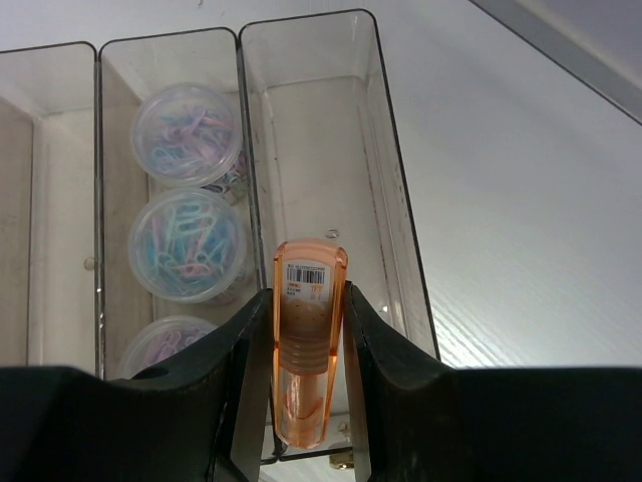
Query: The point at (252, 183) is less than 40 cm from camera, true?
Options: Yes | No
Result: Yes
Query: Hey, which is nearer the camera, the point at (463, 224) or the point at (182, 181)?
Options: the point at (463, 224) | the point at (182, 181)
Result: the point at (182, 181)
Query: Check whether the distance from the camera to the point at (622, 53) exceeds 19 cm.
Options: Yes | No
Result: Yes
Query: Work out how far the point at (90, 365) is from the camera's viewpoint.
Options: 23.8 cm | 35.1 cm
Result: 23.8 cm
Query: Find the depth of the point at (220, 240).
Options: 20.5 cm | 42.6 cm | 88.5 cm
Result: 20.5 cm
